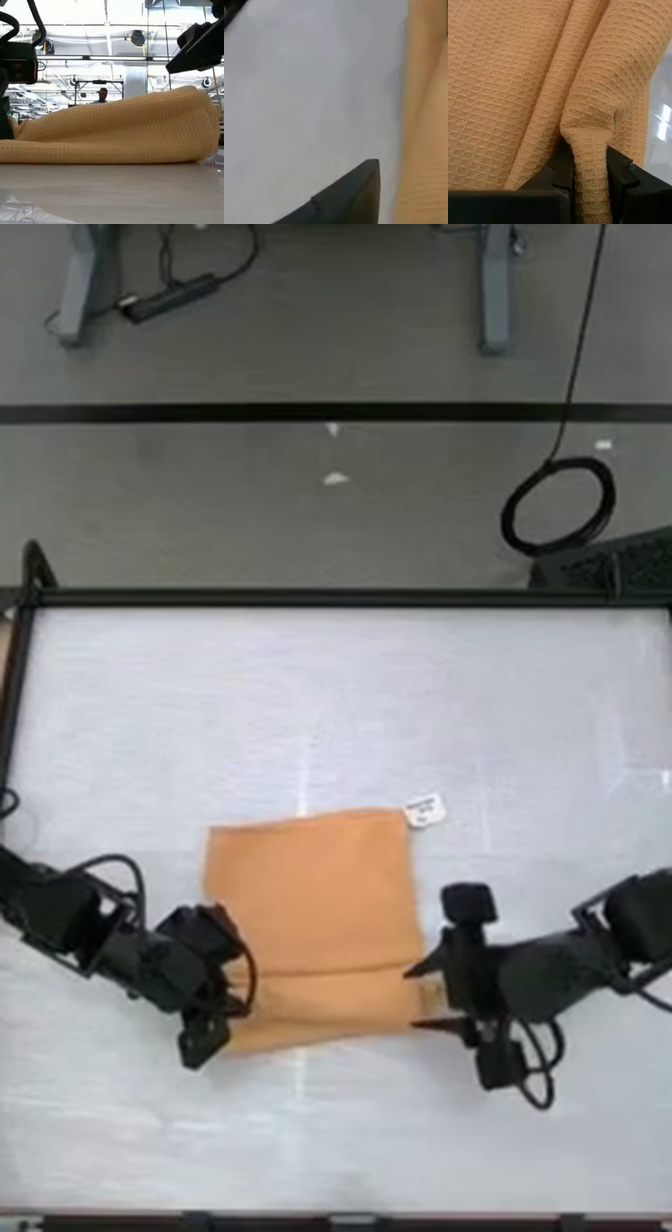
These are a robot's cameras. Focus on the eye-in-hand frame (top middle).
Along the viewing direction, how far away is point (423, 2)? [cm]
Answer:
About 28.4 centimeters.
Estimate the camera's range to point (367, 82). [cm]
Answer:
Maybe 26.3 centimeters.
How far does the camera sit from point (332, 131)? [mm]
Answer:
I'd estimate 240 millimeters.
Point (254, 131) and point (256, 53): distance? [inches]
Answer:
Somewhere around 3.1 inches.
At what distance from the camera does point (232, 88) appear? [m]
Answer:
About 0.273 meters from the camera.
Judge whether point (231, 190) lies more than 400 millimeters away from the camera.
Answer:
no
